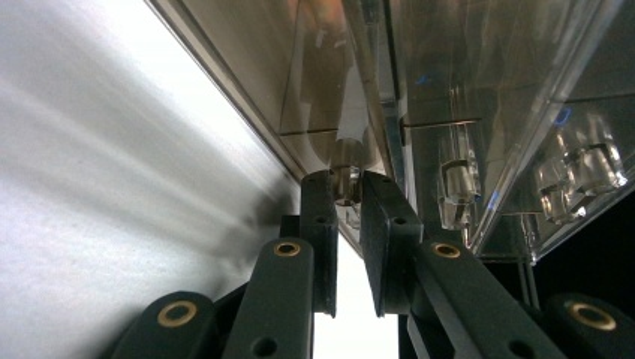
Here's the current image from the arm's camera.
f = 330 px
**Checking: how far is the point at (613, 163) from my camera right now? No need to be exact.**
7cm.

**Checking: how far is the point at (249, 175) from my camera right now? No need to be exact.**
9cm.

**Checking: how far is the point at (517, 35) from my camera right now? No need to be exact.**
5cm.

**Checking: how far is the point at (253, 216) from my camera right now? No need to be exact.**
9cm.

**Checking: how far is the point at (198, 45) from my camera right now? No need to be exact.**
6cm.

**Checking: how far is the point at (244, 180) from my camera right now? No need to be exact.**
9cm.

